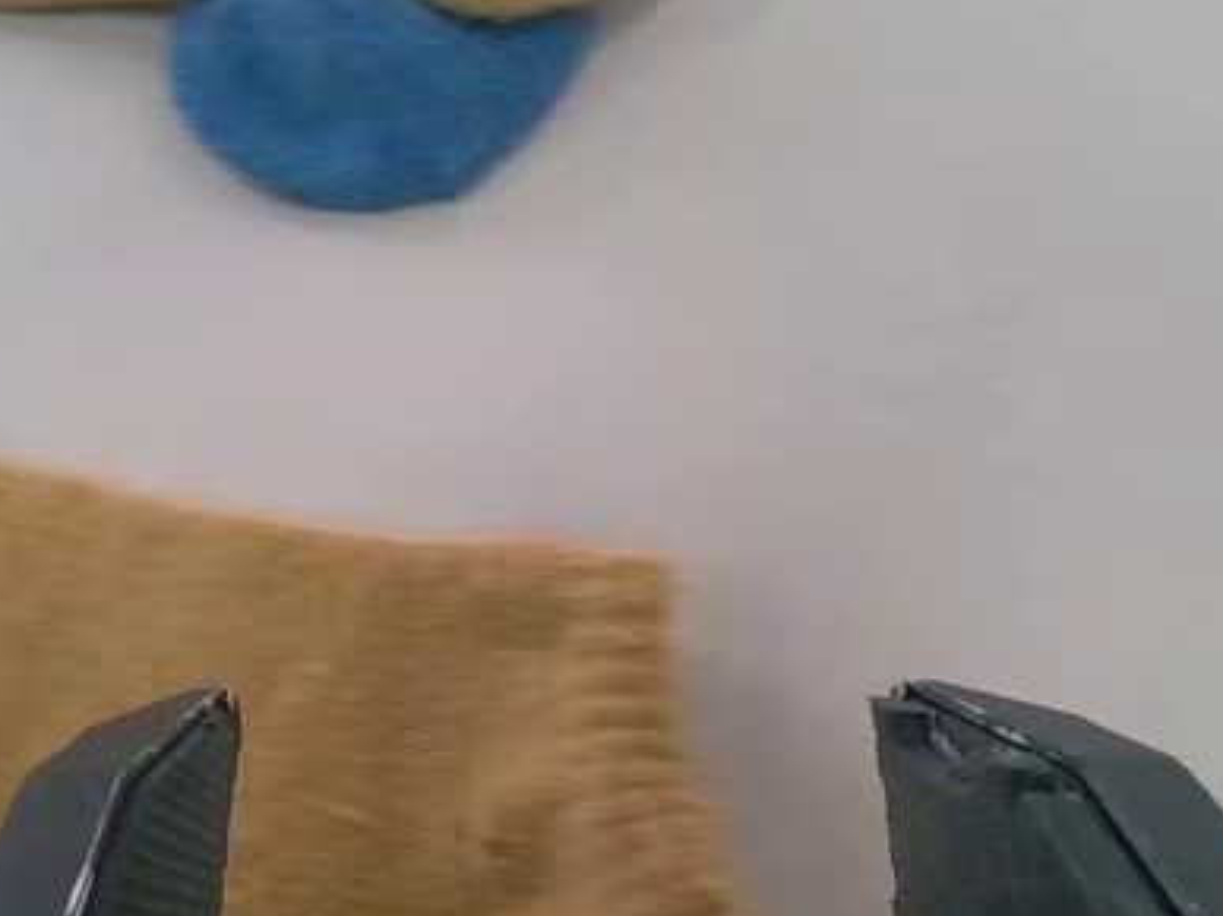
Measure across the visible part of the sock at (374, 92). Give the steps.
Actual size ≈ 6.5 cm
Endpoints: (172, 51), (535, 126)
Apparent size = √((535 − 172)² + (126 − 51)²) = 371 px
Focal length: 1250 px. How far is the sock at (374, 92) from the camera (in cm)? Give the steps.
Distance = focal length × actual size ÷ apparent size = 1250 × 6.5 ÷ 371 = 21.9 cm
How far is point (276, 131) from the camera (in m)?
0.21
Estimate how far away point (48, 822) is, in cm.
7.4
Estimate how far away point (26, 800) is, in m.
0.08
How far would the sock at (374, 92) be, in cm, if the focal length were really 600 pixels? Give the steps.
Distance = focal length × actual size ÷ apparent size = 600 × 6.5 ÷ 371 = 10.5 cm
